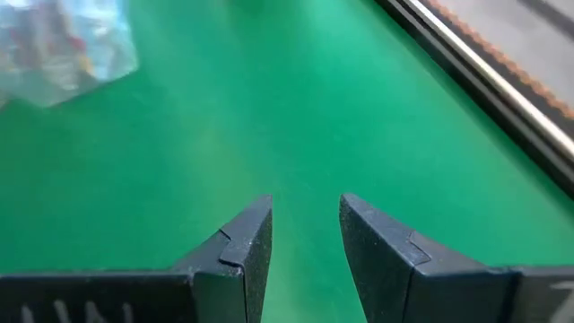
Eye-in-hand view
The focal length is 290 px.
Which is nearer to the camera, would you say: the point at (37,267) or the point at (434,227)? Closer: the point at (434,227)
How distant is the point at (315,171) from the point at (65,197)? Looks like 11.6 in.
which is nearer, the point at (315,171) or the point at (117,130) It looks like the point at (315,171) is nearer.
